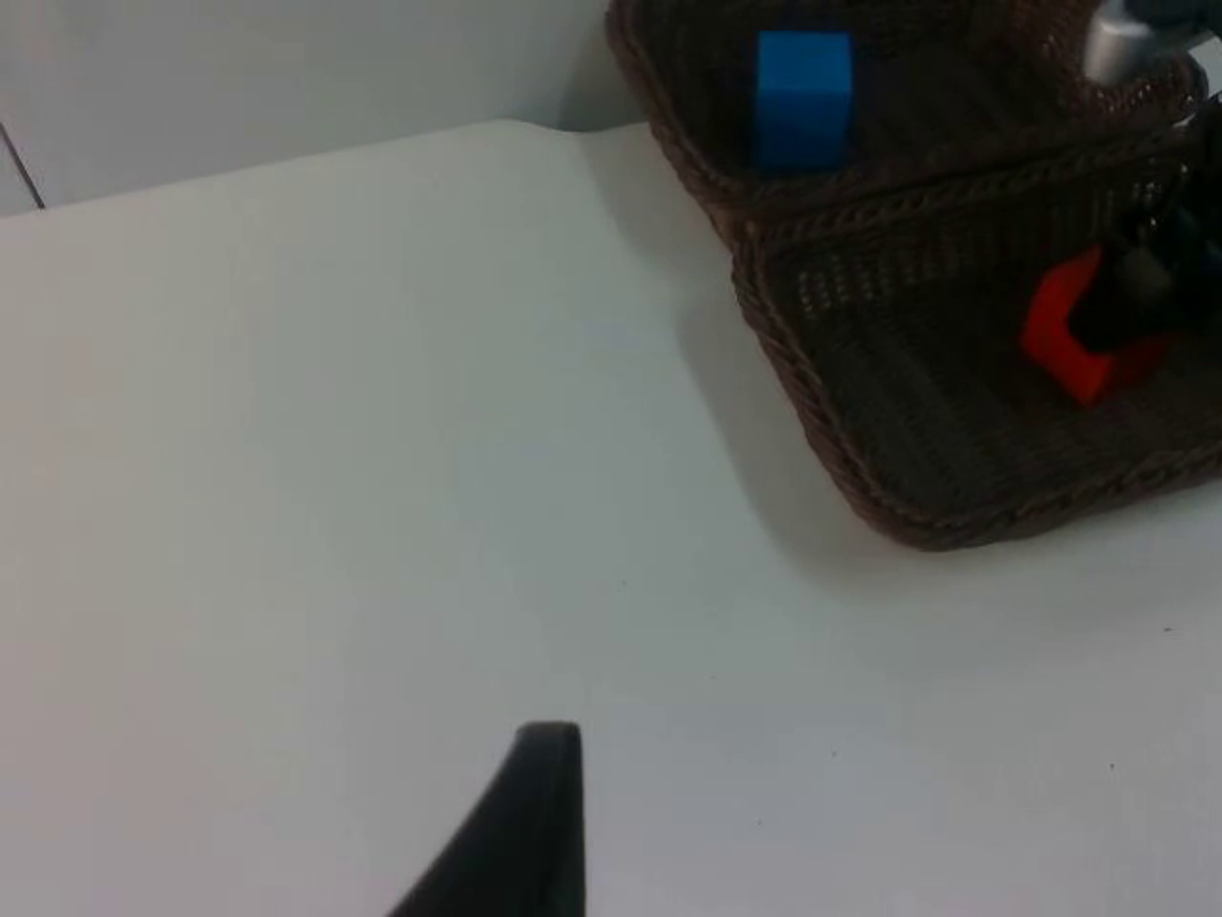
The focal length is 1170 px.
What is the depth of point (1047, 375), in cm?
57.3
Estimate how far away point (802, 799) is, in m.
0.467
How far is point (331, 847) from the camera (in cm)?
45.7
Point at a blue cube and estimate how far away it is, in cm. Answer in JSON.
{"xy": [804, 77], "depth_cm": 61.7}
